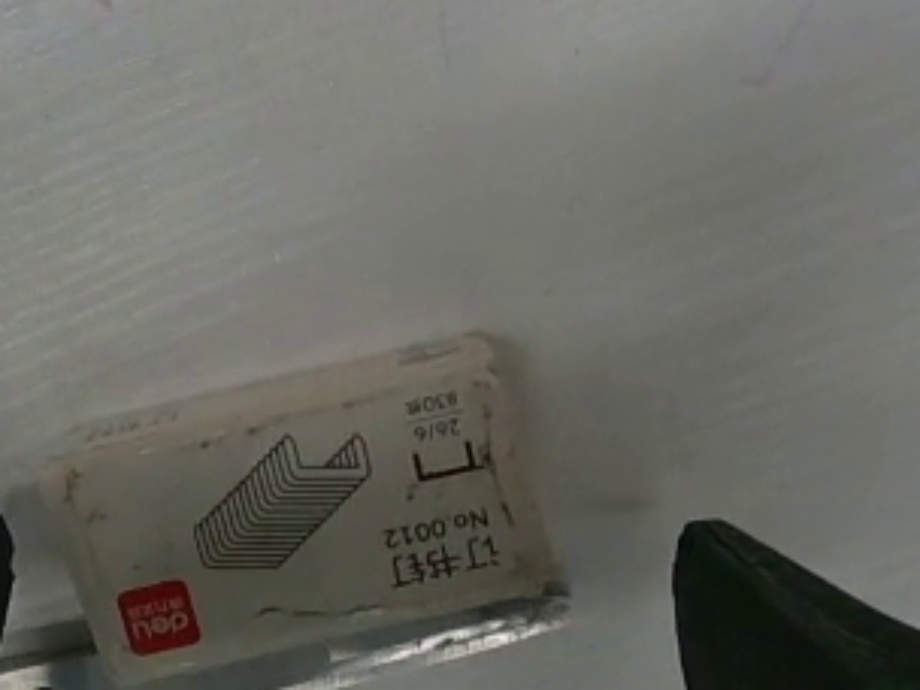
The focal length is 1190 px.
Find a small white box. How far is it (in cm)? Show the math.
Position in the image: (313, 506)
Opposite edges: (70, 567), (521, 463)
Apparent span = sqrt((521 - 70)**2 + (567 - 463)**2) = 463 px
Real span ~ 5.4 cm
Depth = focal length * real span / apparent span = 1190 * 5.4 / 463 = 13.9 cm
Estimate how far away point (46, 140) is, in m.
0.139
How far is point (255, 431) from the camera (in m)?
0.136
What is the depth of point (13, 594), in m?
0.156
